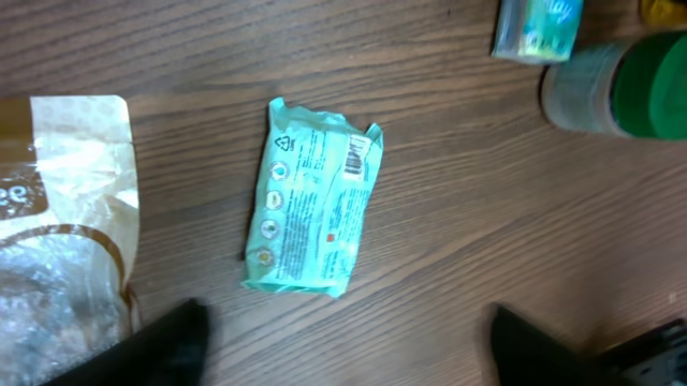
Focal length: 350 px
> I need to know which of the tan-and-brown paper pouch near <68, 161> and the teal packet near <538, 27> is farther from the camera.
teal packet
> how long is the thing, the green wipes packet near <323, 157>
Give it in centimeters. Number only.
12.2
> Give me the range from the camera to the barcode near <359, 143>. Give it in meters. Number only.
0.229
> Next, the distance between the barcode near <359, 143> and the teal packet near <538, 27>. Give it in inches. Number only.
5.6
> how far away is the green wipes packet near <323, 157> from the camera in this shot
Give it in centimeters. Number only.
22.0
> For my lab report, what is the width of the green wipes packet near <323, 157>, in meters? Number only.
0.073
